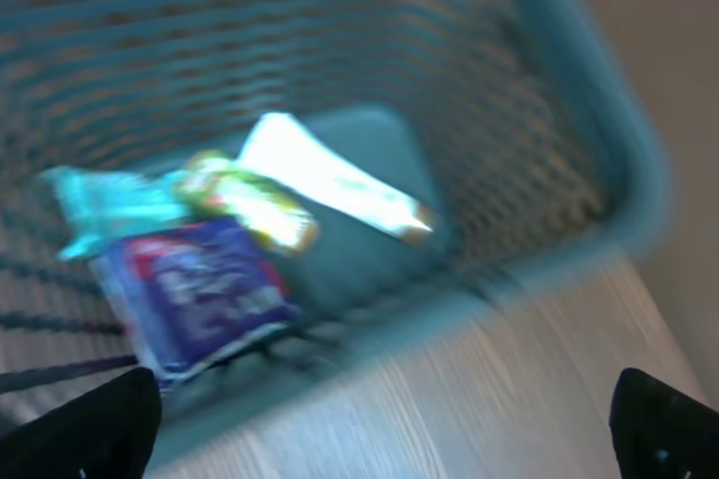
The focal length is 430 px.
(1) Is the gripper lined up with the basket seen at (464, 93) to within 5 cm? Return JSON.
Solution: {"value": false}
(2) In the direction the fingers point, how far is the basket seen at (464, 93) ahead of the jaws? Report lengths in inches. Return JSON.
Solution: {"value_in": 15.1}
